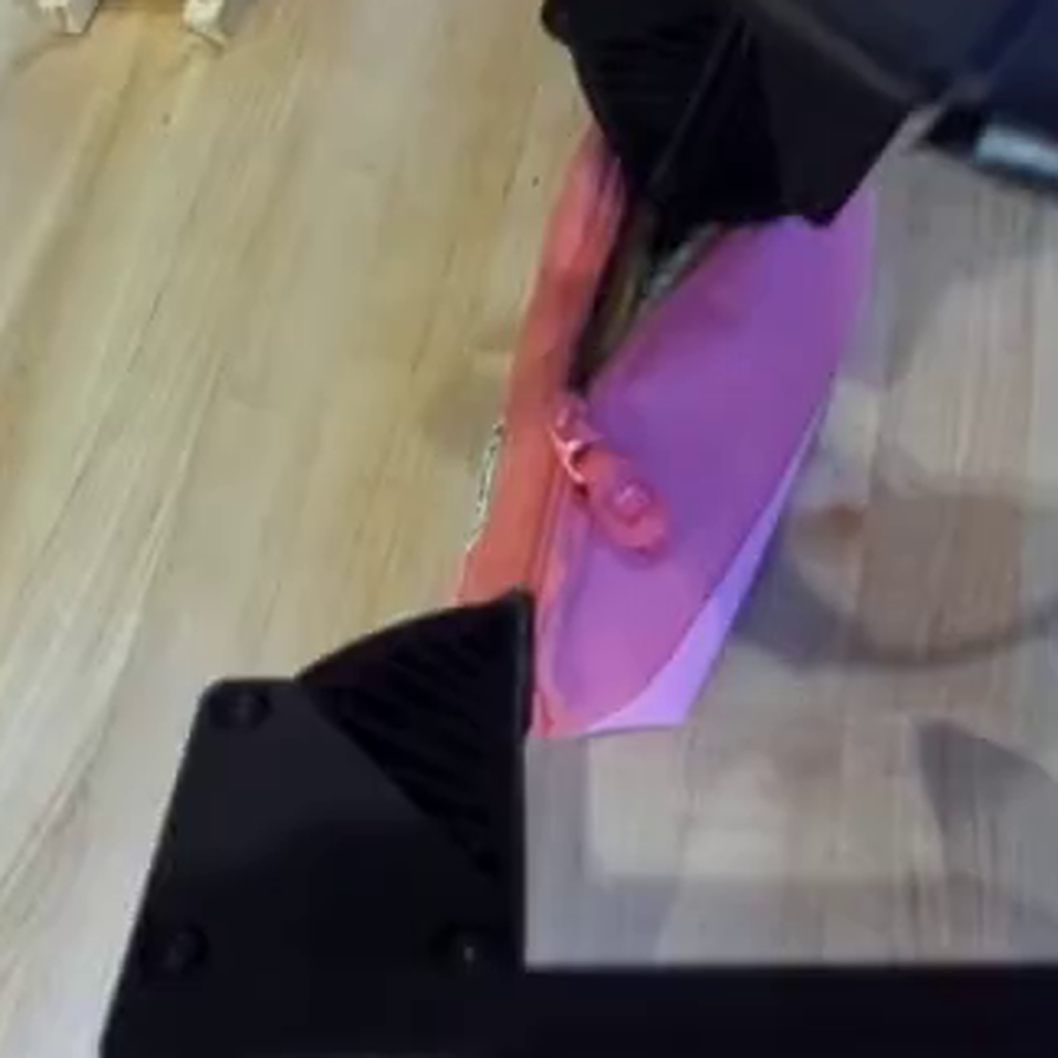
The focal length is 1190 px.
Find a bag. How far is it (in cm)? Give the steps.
Position in the image: (648, 465)
Endpoints: (580, 734), (710, 248)
Size in pixels = sqrt((710 - 580)**2 + (734 - 248)**2) = 503 px
True size ~ 13.6 cm
Depth = focal length * true size / size in pixels = 1190 * 13.6 / 503 = 32.2 cm
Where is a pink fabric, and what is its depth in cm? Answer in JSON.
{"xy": [706, 406], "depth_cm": 31.5}
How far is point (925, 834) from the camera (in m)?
0.333
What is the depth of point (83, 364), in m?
0.437
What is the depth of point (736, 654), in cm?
35.9
